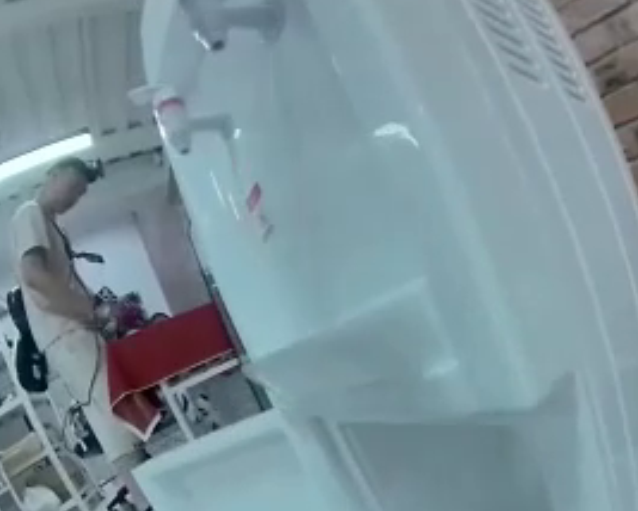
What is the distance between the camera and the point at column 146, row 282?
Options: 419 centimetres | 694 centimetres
419 centimetres
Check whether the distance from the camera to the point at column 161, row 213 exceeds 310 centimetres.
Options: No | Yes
Yes
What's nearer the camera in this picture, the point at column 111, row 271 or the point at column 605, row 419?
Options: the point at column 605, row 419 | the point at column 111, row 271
the point at column 605, row 419
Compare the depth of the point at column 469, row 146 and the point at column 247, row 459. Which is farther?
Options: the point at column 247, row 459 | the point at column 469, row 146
the point at column 247, row 459
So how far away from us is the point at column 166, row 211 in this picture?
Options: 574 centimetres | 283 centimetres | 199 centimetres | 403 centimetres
403 centimetres
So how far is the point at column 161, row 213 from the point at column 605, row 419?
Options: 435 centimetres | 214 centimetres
435 centimetres
